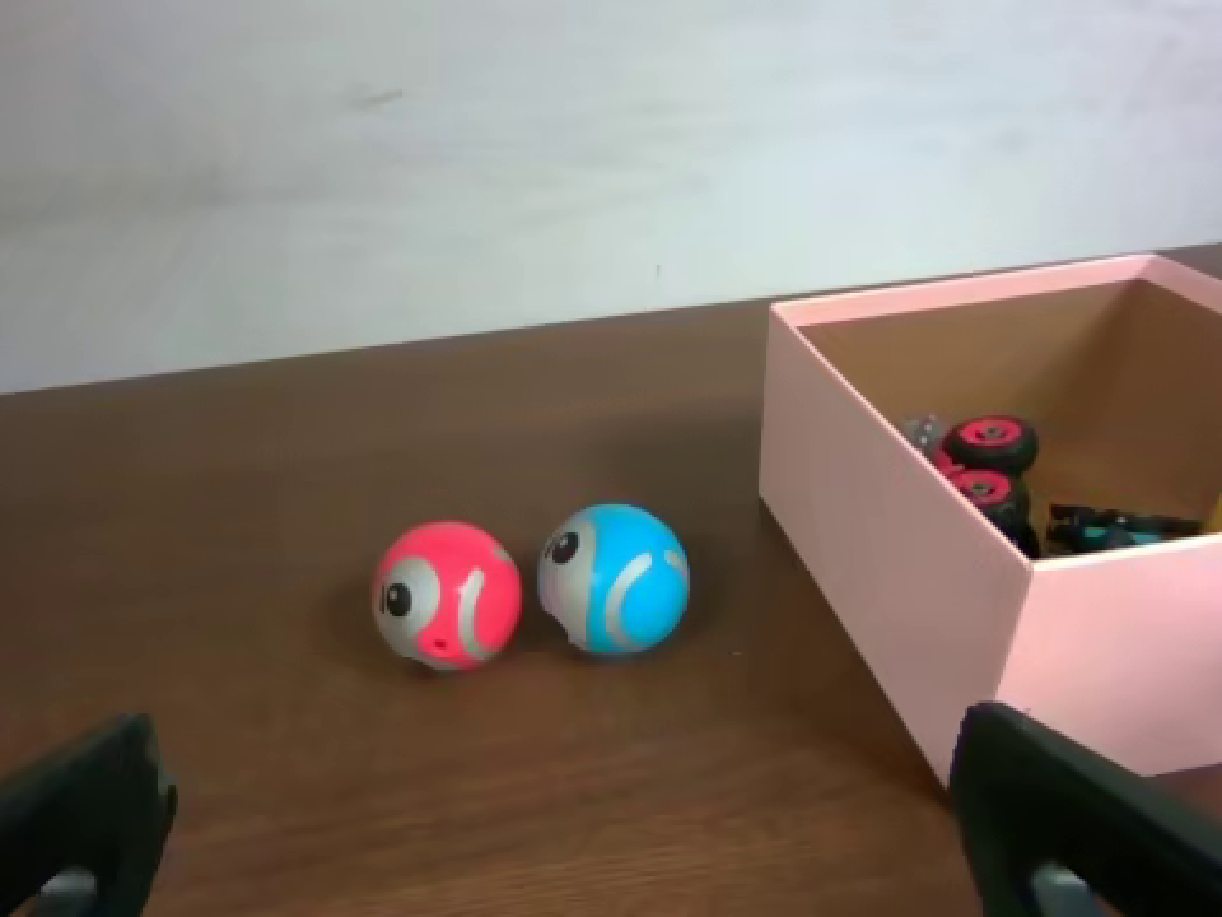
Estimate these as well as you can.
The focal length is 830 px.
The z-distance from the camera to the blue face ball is 300 mm.
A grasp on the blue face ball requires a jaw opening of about 57 mm.
